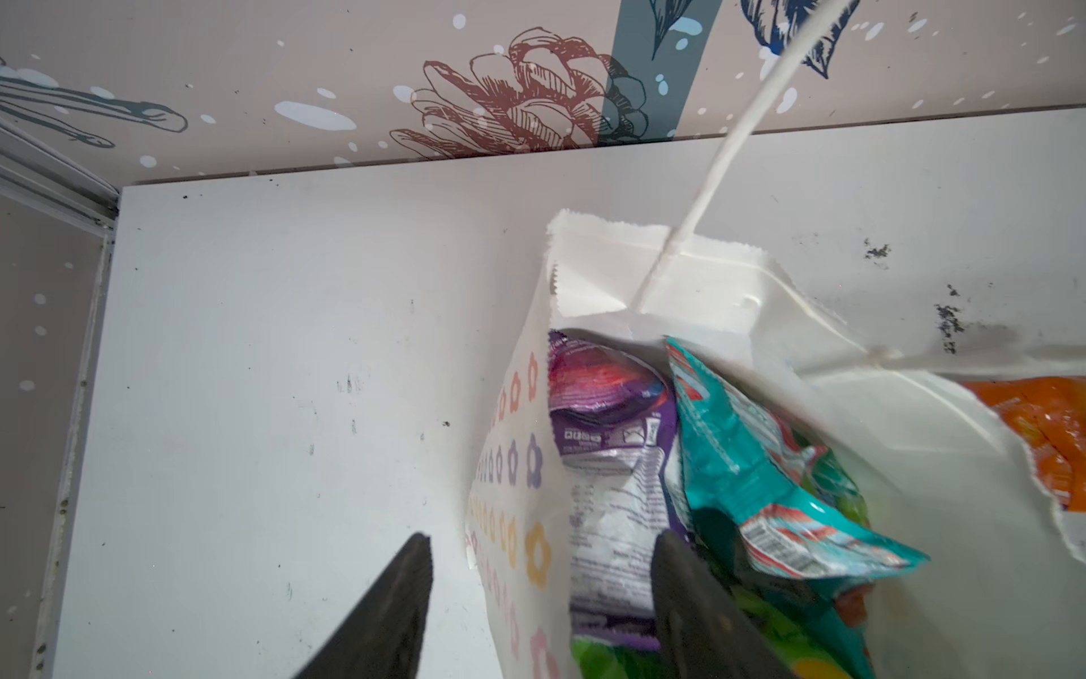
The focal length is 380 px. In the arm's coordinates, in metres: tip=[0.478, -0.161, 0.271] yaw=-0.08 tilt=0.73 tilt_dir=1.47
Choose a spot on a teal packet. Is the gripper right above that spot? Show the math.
Teal packet: pixel (741, 465)
Spot straight below the gripper: (537, 546)
Offset right in the picture ≈ 0.088 m
Offset up in the picture ≈ 0.015 m
Picture right, in the arm's axes = (cos(yaw), sin(yaw)) = (cos(-0.08), sin(-0.08)) = (0.997, -0.080)
Picture up, in the arm's axes = (-sin(yaw), cos(yaw)) = (0.080, 0.997)
Move = offset right * picture right + offset up * picture up = 0.088 * (0.997, -0.080) + 0.015 * (0.080, 0.997) = (0.089, 0.008) m
Goal = tip + move = (0.478, -0.161) + (0.089, 0.008) = (0.567, -0.153) m
Distance to move = sqrt(0.089^2 + 0.008^2) = 0.089 m
Lined up (within 0.02 m)? 0.089 >= 0.02, so no
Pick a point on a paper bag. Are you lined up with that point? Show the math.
Paper bag: pixel (986, 614)
Spot straight below the gripper: (537, 546)
Offset right in the picture ≈ 0.167 m
Offset up in the picture ≈ -0.034 m
Picture right, in the arm's axes = (cos(yaw), sin(yaw)) = (cos(-0.08), sin(-0.08)) = (0.997, -0.080)
Picture up, in the arm's axes = (-sin(yaw), cos(yaw)) = (0.080, 0.997)
Move = offset right * picture right + offset up * picture up = 0.167 * (0.997, -0.080) + (-0.034) * (0.080, 0.997) = (0.164, -0.047) m
Goal = tip + move = (0.478, -0.161) + (0.164, -0.047) = (0.642, -0.208) m
Distance to move = sqrt(0.164^2 + (-0.047)^2) = 0.171 m
Lined up (within 0.02 m)? 0.171 >= 0.02, so no
